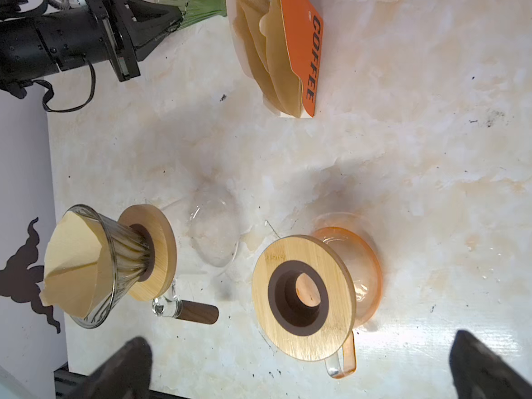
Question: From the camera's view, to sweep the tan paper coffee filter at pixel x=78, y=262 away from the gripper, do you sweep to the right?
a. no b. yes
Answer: a

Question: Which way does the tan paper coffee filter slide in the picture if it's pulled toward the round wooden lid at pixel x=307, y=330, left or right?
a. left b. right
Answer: b

